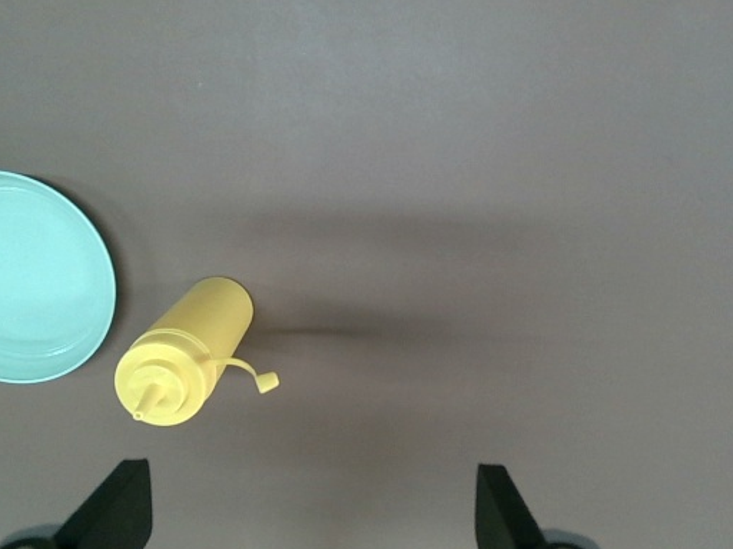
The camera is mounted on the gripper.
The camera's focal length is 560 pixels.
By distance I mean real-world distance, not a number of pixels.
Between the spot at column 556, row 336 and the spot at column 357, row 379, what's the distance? about 19.7 cm
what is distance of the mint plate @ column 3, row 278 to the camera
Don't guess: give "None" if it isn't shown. about 50.8 cm
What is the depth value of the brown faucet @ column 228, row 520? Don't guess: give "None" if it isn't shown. None
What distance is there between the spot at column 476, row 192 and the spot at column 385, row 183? about 8.1 cm
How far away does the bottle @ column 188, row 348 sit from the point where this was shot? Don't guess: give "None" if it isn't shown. about 36.8 cm
